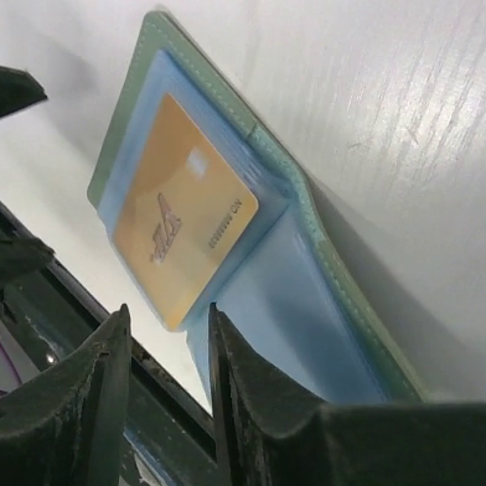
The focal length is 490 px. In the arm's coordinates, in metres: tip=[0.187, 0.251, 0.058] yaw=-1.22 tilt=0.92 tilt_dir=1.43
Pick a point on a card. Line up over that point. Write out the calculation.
Card: pixel (190, 207)
Where the gripper would land: (242, 284)
Offset right in the image ≈ -0.027 m
Offset up in the image ≈ 0.020 m
Image right, in the arm's axes = (cos(yaw), sin(yaw)) = (cos(-1.22), sin(-1.22)) = (0.344, -0.939)
Image up, in the arm's axes = (-sin(yaw), cos(yaw)) = (0.939, 0.344)
Move = offset right · image right + offset up · image up = -0.027 · (0.344, -0.939) + 0.020 · (0.939, 0.344) = (0.009, 0.032) m
Target = tip + move = (0.187, 0.251) + (0.009, 0.032) = (0.196, 0.283) m
Distance to move = √(0.009² + 0.032²) = 0.033 m
Lined up before the move (within 0.02 m)? 0.033 ≥ 0.02, so no
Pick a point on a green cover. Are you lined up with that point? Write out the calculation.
Green cover: pixel (163, 34)
Where the gripper would land: (242, 284)
Offset right in the image ≈ -0.049 m
Offset up in the image ≈ 0.076 m
Image right, in the arm's axes = (cos(yaw), sin(yaw)) = (cos(-1.22), sin(-1.22)) = (0.344, -0.939)
Image up, in the arm's axes = (-sin(yaw), cos(yaw)) = (0.939, 0.344)
Move = offset right · image right + offset up · image up = -0.049 · (0.344, -0.939) + 0.076 · (0.939, 0.344) = (0.055, 0.072) m
Target = tip + move = (0.187, 0.251) + (0.055, 0.072) = (0.242, 0.323) m
Distance to move = √(0.055² + 0.072²) = 0.091 m
Lined up (within 0.02 m)? 0.091 ≥ 0.02, so no
